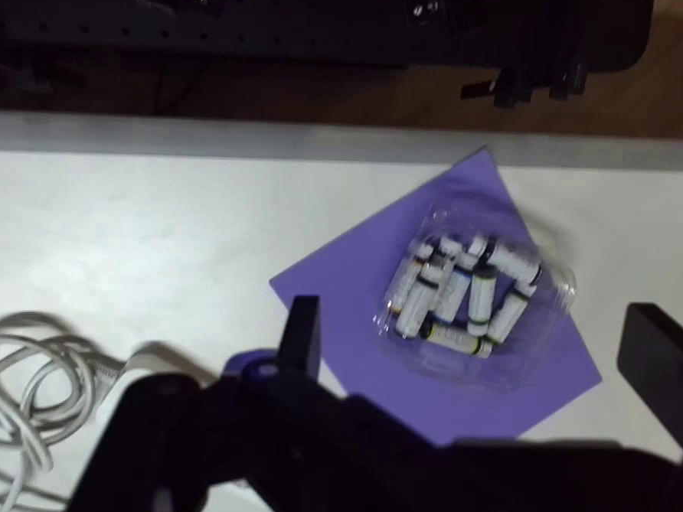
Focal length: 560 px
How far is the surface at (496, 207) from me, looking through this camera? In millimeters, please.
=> about 583 mm
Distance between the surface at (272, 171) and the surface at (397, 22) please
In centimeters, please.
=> about 17.7 cm
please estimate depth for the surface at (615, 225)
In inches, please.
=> about 24.1 in
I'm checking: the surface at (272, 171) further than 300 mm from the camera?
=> yes
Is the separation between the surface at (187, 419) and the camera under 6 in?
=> yes
